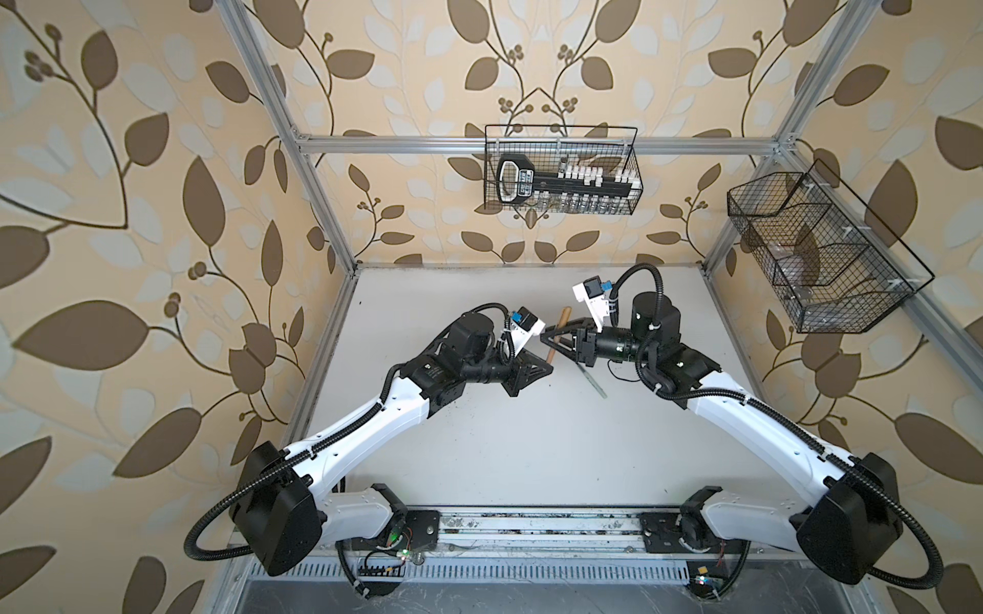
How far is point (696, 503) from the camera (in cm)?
66.9
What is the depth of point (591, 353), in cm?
62.4
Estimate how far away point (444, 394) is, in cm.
55.1
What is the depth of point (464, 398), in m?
0.940
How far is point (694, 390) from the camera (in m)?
0.534
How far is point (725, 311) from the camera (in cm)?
116.5
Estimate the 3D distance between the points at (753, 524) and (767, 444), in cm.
16.9
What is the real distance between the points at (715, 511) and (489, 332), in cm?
48.1
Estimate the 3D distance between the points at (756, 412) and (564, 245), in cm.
80.5
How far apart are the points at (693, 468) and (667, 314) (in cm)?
48.5
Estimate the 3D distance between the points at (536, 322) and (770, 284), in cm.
50.0
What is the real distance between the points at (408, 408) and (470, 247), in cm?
77.3
